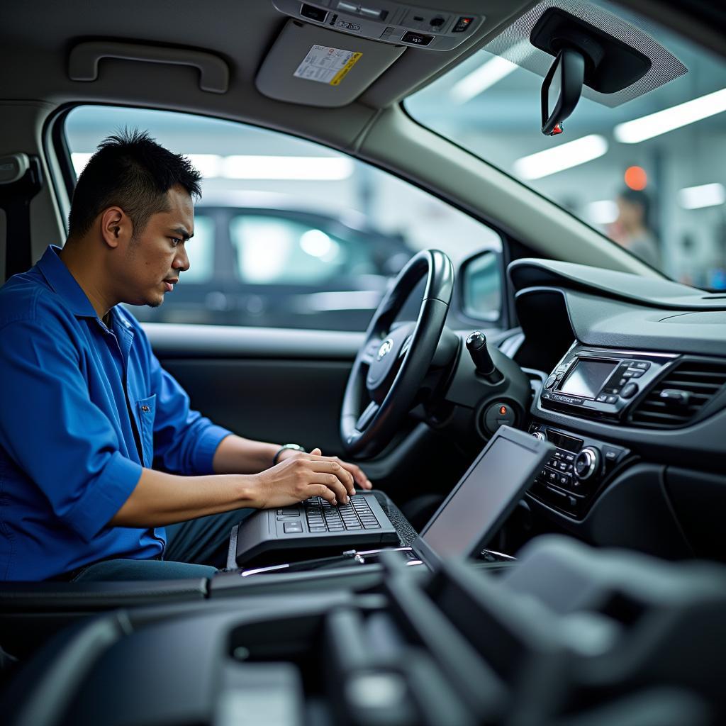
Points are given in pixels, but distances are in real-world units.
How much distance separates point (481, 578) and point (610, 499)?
713 mm

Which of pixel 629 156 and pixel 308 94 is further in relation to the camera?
pixel 629 156

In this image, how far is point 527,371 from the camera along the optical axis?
1674 mm

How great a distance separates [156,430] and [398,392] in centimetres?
69

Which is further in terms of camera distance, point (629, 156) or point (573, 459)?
point (629, 156)

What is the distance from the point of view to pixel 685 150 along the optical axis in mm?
13977

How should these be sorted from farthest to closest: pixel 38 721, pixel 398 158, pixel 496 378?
pixel 398 158
pixel 496 378
pixel 38 721

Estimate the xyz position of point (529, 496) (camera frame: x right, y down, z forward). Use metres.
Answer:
(0.37, 0.29, 1.48)

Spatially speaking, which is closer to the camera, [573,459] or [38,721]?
[38,721]

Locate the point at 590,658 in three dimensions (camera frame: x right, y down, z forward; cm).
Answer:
(15, 19, 44)

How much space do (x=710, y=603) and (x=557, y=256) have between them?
144 centimetres

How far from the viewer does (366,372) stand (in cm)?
183

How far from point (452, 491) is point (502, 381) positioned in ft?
1.22

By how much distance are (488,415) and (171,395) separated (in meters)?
0.81

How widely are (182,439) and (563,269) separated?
3.40 ft

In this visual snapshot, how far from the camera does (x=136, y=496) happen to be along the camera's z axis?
1132 mm

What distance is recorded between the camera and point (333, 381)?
2209 mm

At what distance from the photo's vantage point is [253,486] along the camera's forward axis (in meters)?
1.30

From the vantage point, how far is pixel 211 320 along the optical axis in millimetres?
5309

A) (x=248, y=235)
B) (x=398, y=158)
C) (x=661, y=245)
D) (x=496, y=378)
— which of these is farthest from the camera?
(x=661, y=245)

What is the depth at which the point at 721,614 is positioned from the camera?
468mm

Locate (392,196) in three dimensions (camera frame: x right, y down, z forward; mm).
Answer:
(544, -3077, 12531)

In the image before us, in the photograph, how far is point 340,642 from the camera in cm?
56
